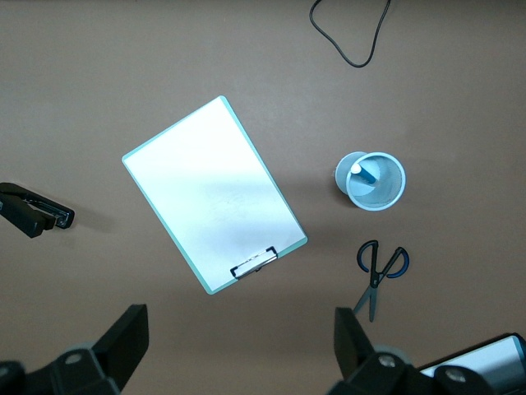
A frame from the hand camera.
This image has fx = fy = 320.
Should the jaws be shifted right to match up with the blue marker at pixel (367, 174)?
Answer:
yes
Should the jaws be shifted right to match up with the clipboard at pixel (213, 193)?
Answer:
no
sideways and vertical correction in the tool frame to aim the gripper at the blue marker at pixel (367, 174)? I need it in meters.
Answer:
right: 0.177, then up: 0.059
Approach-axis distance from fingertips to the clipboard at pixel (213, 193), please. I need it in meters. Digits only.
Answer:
0.432
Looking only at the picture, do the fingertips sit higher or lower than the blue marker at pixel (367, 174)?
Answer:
lower
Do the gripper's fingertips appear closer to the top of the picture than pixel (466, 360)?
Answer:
yes
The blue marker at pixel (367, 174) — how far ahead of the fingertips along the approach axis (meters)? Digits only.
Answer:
0.347
